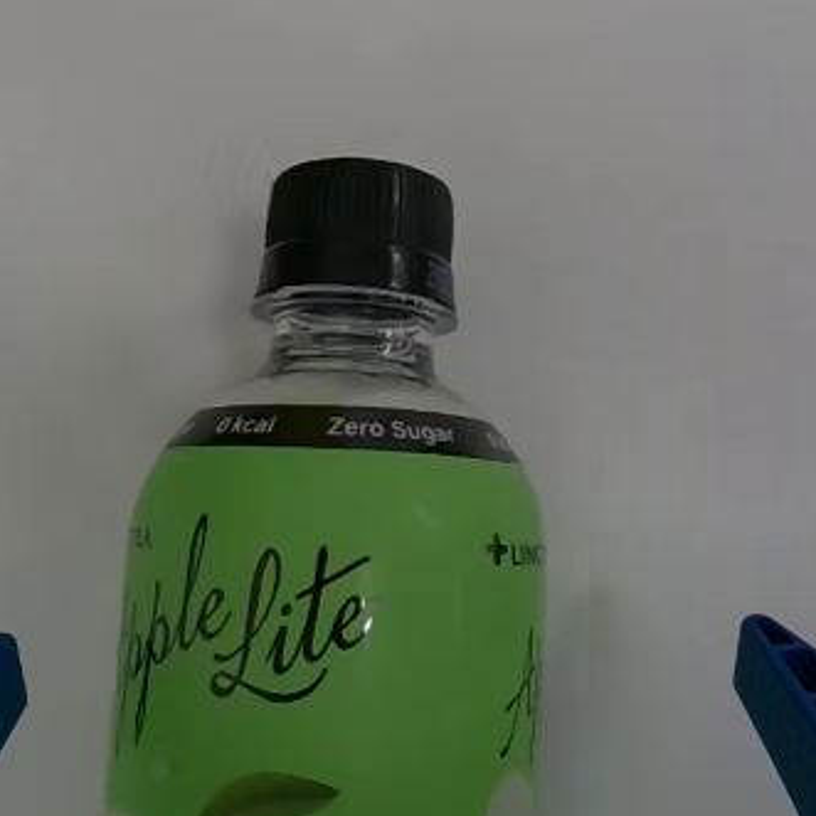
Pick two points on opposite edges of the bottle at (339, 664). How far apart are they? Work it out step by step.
Real size ≈ 5.8 cm
Edge pixels: (118, 657), (539, 671)
Size in the image = √((539 − 118)² + (671 − 657)²) = 421 px
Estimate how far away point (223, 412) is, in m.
0.135
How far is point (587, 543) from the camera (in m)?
0.180
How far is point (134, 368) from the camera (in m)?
0.185
